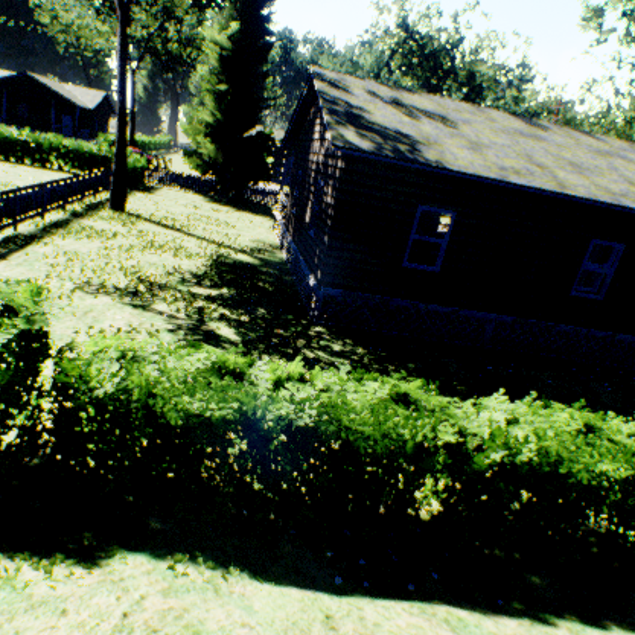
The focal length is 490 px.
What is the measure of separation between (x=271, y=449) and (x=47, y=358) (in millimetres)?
2683

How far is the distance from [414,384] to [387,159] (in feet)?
20.9

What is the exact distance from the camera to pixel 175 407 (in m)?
4.87

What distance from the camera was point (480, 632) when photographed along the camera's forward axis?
4359mm

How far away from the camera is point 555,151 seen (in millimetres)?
14507

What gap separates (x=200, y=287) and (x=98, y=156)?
24648mm

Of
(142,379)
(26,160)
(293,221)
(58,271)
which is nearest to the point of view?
(142,379)

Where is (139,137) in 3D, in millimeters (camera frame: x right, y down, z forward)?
(-22981, -22987, 62673)

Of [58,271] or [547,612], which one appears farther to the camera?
[58,271]

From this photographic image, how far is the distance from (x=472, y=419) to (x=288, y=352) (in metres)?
5.59

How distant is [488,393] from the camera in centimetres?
1107

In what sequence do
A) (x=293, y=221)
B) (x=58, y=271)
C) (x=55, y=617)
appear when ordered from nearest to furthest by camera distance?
(x=55, y=617)
(x=58, y=271)
(x=293, y=221)

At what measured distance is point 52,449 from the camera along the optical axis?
5.06m

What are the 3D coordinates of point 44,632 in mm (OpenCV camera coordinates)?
(-1812, 2094, 3072)

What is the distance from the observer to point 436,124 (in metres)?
13.8

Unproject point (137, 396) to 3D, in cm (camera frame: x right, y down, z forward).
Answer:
(-182, 81, 482)

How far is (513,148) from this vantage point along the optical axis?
44.9 feet

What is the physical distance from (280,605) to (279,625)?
435mm

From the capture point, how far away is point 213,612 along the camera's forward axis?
374 cm

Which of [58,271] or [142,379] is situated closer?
[142,379]

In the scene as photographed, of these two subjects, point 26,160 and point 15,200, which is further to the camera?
point 26,160

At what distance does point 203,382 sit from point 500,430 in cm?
321

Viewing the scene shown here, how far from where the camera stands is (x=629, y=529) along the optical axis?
5896 millimetres
